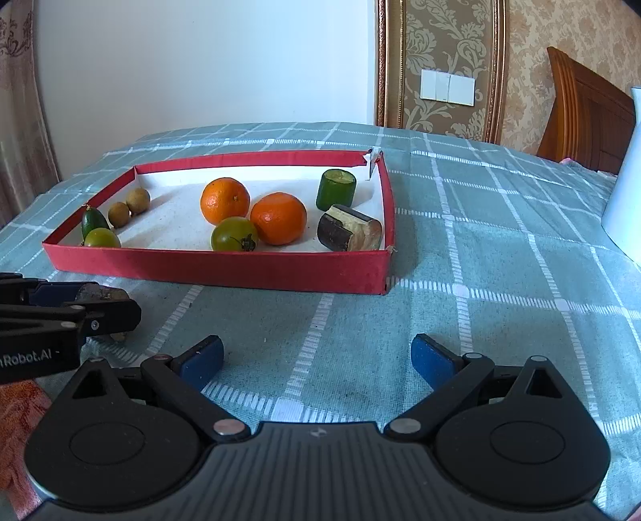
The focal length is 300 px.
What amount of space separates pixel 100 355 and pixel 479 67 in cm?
101.1

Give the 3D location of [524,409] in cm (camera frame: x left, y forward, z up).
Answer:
(-4.9, 5.3, -3.5)

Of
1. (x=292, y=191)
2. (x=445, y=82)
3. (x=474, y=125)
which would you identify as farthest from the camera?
(x=474, y=125)

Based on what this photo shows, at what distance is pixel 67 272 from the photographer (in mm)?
213

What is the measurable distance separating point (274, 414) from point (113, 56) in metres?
1.135

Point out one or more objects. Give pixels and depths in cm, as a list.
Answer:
- checked cloth (481,256): 22.2 cm

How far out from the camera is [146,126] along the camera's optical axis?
0.815 meters

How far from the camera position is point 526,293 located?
0.186 meters

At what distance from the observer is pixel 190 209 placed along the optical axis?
287mm

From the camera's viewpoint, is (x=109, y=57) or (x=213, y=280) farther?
(x=109, y=57)

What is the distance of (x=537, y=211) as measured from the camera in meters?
0.294

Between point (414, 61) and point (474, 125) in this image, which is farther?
point (474, 125)

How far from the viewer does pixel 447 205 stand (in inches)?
11.48

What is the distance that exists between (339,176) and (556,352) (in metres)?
0.228

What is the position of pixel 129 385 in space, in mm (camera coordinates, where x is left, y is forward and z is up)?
(57, 71, -37)

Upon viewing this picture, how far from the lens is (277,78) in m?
0.762

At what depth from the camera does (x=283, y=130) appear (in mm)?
558

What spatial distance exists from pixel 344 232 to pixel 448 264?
0.086m
